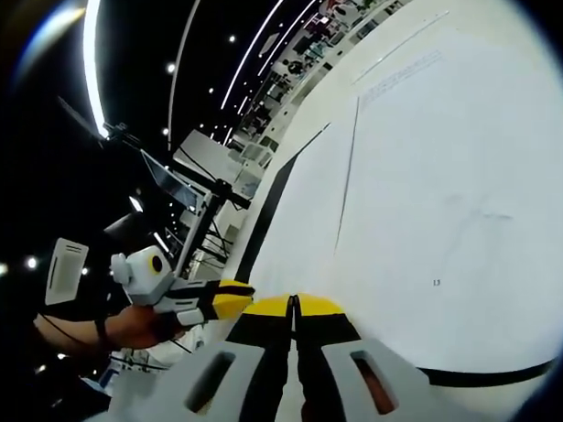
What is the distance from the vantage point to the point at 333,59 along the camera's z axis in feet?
5.299

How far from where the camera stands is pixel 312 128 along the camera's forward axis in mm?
414

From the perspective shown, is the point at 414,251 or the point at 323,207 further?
the point at 323,207

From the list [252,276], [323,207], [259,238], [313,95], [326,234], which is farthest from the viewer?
[313,95]

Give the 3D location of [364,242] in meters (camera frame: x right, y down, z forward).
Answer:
(0.050, 0.019, 0.109)

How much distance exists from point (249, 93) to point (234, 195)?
18.186 feet

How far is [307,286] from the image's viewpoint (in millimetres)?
138

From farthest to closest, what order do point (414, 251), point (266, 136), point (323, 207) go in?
point (266, 136) → point (323, 207) → point (414, 251)

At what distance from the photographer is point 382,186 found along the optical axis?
0.117 metres

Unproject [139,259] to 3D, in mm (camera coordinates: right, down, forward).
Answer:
(-183, 62, 195)

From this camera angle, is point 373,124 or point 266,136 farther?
point 266,136

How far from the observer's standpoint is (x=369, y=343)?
0.179 feet

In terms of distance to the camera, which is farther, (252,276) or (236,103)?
(236,103)

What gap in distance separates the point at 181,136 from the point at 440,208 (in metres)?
5.300

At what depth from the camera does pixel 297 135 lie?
0.537 meters

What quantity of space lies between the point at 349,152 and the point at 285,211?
5.08 inches

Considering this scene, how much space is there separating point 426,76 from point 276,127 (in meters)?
2.769

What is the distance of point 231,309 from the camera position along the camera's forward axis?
8.29 inches

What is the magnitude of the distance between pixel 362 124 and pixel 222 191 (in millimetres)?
554

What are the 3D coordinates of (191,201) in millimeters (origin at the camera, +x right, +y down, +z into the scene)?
(-291, -30, 580)

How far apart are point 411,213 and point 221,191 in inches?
24.95

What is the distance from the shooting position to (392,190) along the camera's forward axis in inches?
4.18

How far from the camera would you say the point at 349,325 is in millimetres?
72
